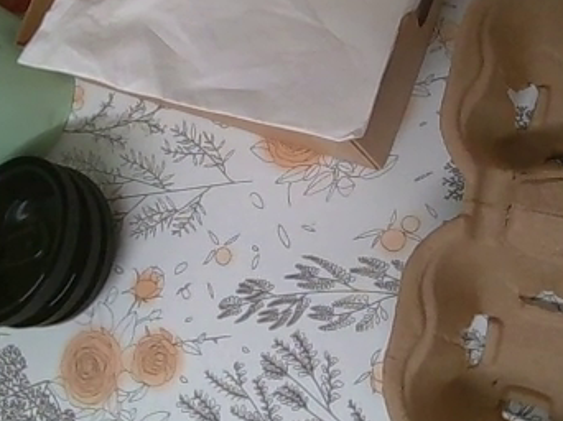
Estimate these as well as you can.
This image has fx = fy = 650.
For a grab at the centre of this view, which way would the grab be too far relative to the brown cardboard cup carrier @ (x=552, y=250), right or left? left
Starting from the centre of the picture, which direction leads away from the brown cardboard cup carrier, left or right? left
